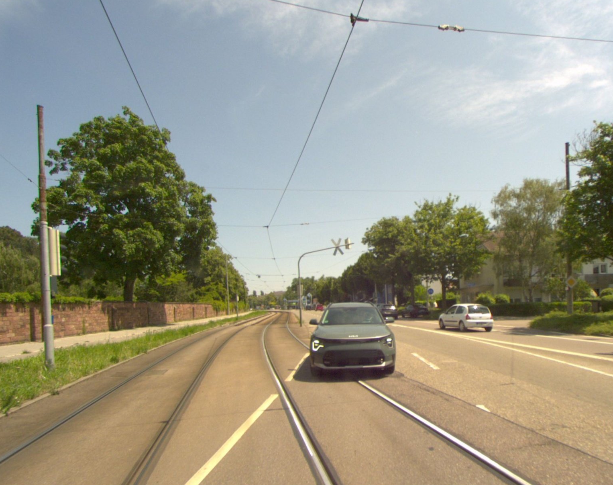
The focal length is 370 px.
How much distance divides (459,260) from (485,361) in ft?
83.3

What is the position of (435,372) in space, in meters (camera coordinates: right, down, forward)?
(3.05, 3.03, 7.88)

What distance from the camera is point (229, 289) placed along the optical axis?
7529 cm

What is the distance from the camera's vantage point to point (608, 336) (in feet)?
41.8

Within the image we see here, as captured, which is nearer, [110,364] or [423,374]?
[423,374]

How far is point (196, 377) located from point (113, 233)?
20.3m

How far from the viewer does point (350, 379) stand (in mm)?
7597

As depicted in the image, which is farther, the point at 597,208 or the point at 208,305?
the point at 208,305

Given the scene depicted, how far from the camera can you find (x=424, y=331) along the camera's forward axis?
1885 centimetres

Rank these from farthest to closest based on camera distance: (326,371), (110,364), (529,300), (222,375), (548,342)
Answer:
(529,300)
(548,342)
(110,364)
(222,375)
(326,371)

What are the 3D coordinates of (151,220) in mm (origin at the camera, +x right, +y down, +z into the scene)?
(-10511, -1220, 29452)

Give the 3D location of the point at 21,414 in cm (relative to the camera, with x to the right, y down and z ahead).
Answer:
(-441, 278, 642)

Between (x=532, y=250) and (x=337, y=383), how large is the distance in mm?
30471

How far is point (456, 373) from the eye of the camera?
25.1 ft

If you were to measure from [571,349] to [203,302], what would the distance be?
53.8 m

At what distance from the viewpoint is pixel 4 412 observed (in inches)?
239

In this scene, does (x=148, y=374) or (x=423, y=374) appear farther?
(x=148, y=374)

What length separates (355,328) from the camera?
30.0ft

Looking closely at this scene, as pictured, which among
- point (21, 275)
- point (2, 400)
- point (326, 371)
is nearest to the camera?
point (326, 371)

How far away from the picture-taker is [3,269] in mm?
65195

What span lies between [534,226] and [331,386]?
30.8 metres

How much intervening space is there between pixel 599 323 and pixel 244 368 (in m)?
16.0

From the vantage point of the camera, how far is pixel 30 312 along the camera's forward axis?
19223 millimetres
